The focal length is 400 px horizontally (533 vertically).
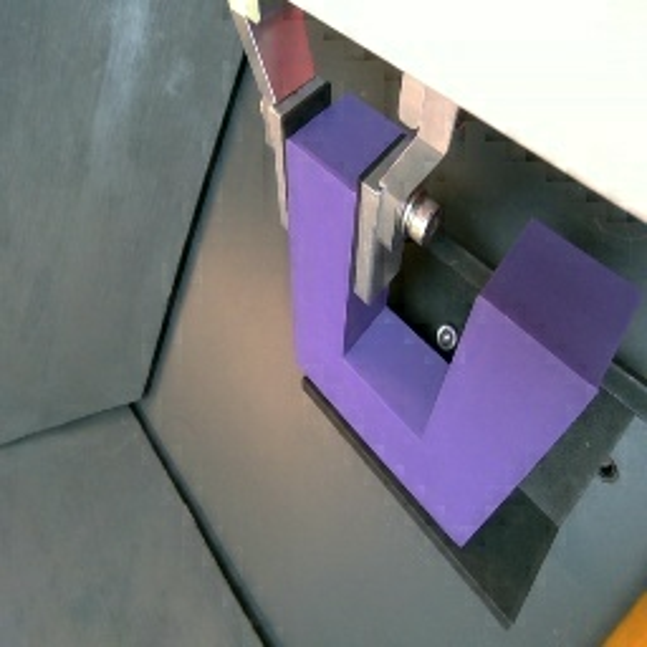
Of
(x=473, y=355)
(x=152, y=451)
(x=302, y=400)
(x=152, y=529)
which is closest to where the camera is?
(x=473, y=355)

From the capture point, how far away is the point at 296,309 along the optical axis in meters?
0.178

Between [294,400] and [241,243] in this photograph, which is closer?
[294,400]

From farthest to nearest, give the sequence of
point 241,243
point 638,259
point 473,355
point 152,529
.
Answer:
point 152,529 → point 241,243 → point 638,259 → point 473,355

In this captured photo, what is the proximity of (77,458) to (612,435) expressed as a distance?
0.375 metres

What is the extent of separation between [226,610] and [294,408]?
0.124 metres

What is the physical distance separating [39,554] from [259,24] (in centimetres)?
33.6

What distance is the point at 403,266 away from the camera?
206 millimetres

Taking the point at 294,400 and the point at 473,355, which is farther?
the point at 294,400

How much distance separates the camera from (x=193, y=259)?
310 mm

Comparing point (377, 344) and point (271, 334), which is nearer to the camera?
point (377, 344)

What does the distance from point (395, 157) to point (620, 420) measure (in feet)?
0.407

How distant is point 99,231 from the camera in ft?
0.967

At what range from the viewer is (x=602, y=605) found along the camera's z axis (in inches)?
6.53

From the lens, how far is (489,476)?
130 millimetres

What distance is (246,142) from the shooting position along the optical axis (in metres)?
0.276

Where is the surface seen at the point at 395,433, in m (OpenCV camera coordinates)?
(0.033, 0.034, 0.162)

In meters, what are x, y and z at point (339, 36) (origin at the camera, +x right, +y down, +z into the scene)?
(0.014, -0.127, 0.232)

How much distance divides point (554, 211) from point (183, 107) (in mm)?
235

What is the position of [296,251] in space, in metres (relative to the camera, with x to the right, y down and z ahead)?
(-0.008, -0.021, 0.154)

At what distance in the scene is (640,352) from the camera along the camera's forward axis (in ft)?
0.516

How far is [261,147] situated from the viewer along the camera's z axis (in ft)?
0.881

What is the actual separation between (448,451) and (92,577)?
284 millimetres
